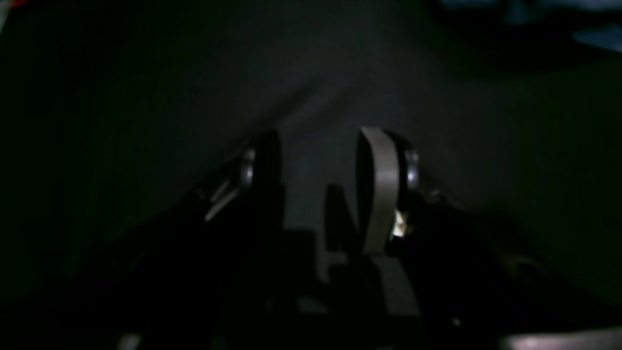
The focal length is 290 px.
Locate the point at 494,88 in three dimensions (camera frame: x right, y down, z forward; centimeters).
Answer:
(13.5, -6.3, 20.5)

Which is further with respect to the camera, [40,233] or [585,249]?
[40,233]

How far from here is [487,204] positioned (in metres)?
0.180

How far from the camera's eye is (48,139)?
0.261 m

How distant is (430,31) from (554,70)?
3.75 inches

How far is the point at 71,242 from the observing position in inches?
8.60

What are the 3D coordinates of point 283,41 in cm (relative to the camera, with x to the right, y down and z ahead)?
(-2.3, -11.4, 24.8)

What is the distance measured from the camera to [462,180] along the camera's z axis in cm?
18.7

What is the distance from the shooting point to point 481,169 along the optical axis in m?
0.188

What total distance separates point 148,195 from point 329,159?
0.136m

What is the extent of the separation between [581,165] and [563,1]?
118 millimetres

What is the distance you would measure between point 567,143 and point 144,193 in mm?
297

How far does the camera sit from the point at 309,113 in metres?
0.217

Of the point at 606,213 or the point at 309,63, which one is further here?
the point at 309,63

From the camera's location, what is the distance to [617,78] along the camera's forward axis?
0.190 m

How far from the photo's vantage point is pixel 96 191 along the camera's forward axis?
23.0 cm

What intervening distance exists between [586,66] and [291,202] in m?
0.234

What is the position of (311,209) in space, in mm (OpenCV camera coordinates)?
(1, 23, 194)

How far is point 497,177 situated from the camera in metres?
0.184

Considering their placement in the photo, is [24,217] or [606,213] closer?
[606,213]

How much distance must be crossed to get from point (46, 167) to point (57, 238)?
0.067m
